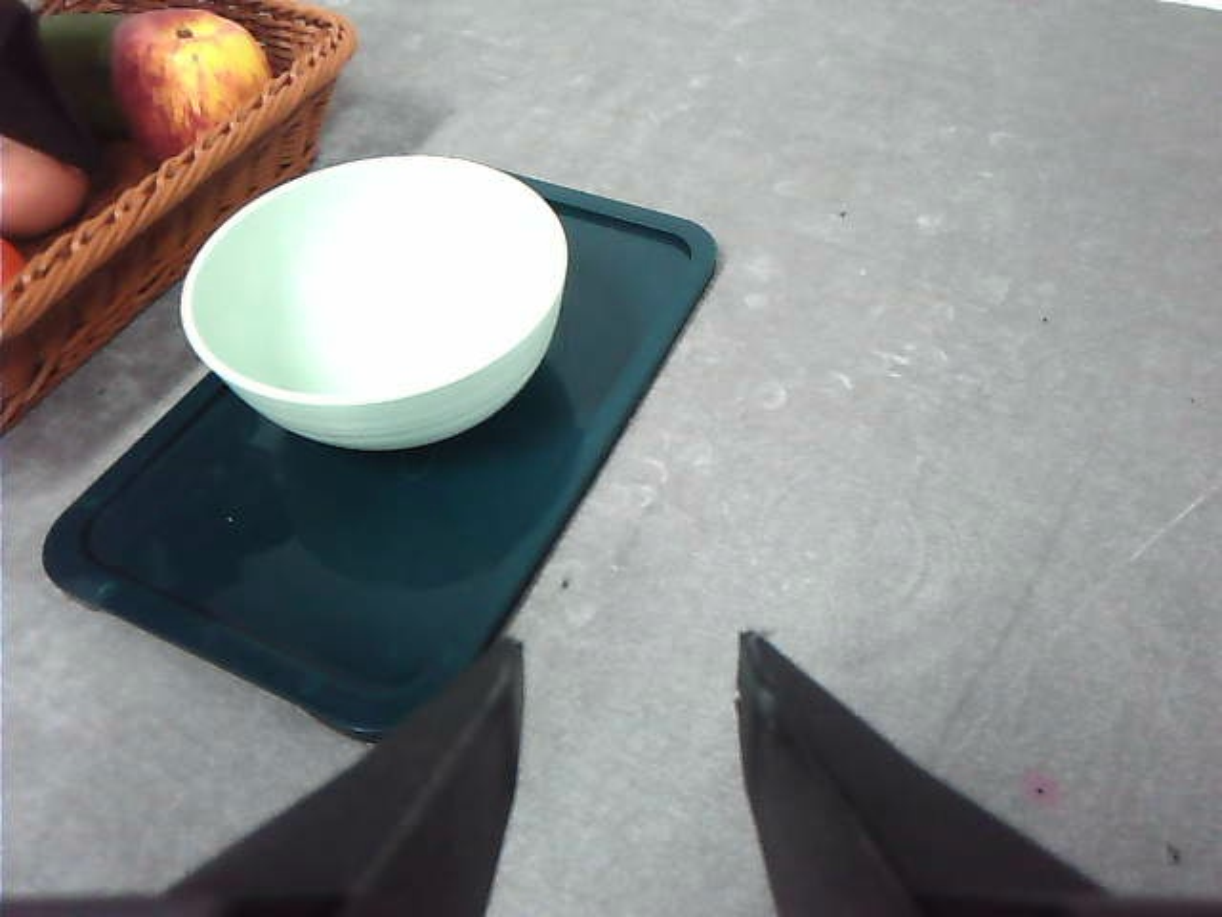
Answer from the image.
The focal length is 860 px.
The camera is 26.2 centimeters above the table.
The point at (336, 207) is 5.9 centimeters above the table.
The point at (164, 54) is 7.7 centimeters above the table.
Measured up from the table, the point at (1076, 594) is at 0.0 centimeters.
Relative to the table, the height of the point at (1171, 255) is 0.0 centimeters.
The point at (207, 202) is 3.2 centimeters above the table.
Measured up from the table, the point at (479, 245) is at 4.5 centimeters.
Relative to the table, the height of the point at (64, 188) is 3.3 centimeters.
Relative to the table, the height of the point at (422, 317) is 2.0 centimeters.
